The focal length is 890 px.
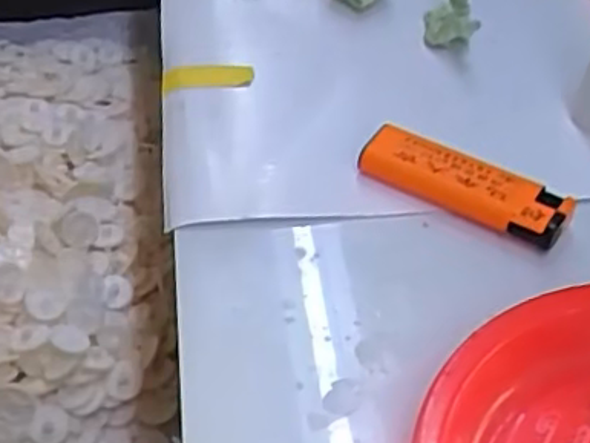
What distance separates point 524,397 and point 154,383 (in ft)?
0.79

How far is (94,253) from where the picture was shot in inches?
20.36

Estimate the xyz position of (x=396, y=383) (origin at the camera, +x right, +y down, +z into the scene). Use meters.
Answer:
(0.033, 0.054, 0.295)

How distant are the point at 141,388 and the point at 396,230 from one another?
198 mm

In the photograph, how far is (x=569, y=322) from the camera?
294 millimetres

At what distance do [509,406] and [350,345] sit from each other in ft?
0.18

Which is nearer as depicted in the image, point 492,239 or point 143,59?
point 492,239

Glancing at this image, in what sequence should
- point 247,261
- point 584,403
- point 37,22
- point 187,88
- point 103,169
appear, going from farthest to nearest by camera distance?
point 37,22, point 103,169, point 187,88, point 247,261, point 584,403

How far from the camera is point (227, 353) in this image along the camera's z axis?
11.64 inches

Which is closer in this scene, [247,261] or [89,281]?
[247,261]

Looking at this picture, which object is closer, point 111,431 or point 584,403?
point 584,403

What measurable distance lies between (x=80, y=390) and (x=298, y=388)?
21.2 cm

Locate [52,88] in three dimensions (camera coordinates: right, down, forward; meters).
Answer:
(-0.183, -0.101, 0.660)

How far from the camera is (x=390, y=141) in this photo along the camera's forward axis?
0.35 meters

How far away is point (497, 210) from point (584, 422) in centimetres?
8.6

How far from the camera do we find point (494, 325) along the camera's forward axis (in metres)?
0.29

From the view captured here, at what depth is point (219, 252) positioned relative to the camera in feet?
1.07

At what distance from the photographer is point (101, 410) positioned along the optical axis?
0.47 metres

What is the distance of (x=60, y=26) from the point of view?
0.74 meters

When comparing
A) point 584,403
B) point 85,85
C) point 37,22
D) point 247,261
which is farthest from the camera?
point 37,22

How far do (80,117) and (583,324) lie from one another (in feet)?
1.40

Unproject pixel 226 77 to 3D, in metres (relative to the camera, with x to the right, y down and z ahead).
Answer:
(-0.031, -0.064, 0.394)

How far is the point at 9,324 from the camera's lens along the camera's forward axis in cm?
47.2
